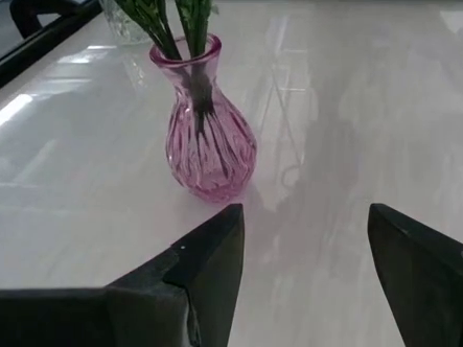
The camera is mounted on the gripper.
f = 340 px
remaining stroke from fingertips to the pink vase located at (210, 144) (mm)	99
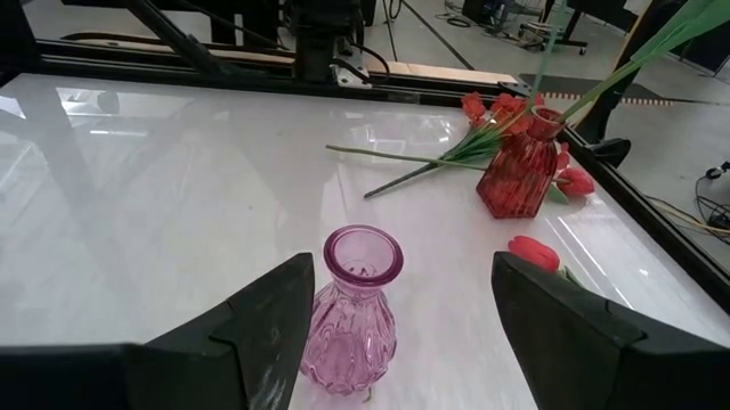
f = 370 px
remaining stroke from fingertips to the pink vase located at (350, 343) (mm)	59
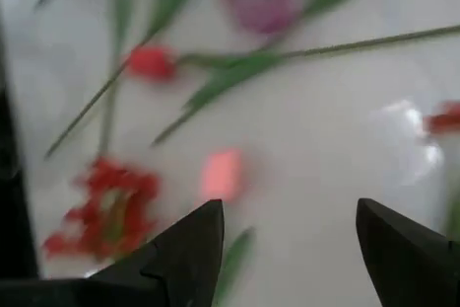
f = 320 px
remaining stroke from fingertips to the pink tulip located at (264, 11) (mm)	185
